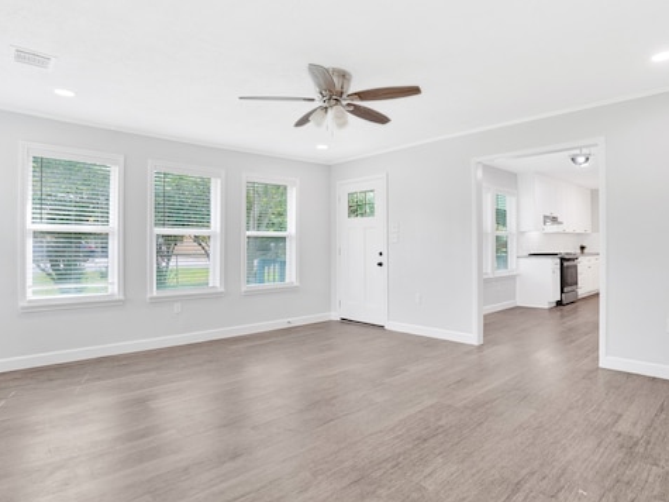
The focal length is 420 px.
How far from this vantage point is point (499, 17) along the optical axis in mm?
2395

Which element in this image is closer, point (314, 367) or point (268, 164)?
point (314, 367)

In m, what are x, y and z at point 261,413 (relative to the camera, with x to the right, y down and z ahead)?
(-0.53, 1.20, 3.17)

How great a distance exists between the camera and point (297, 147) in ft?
19.2

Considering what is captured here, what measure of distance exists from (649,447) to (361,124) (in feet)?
12.6

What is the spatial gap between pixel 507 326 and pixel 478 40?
4525 millimetres

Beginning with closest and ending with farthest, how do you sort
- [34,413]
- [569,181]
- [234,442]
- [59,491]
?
[59,491] → [234,442] → [34,413] → [569,181]

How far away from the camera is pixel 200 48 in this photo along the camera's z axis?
2938 millimetres

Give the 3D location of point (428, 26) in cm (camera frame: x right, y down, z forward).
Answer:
(59, -140, 252)

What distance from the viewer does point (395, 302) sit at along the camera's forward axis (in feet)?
19.5

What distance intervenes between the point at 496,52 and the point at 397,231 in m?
3.25

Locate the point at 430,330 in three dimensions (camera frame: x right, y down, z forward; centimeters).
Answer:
(129, 105, 548)

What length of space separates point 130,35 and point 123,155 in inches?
99.4

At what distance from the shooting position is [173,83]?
11.8ft

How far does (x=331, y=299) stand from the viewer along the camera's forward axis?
6991 millimetres

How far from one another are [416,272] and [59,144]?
14.4 ft

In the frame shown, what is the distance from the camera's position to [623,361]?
375 centimetres

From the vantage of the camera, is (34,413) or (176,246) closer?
(34,413)

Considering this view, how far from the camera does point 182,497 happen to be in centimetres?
216

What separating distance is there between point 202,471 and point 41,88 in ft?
11.5

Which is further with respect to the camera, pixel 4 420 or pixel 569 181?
pixel 569 181

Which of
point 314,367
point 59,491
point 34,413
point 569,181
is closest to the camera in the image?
point 59,491

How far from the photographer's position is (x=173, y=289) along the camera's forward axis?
546cm
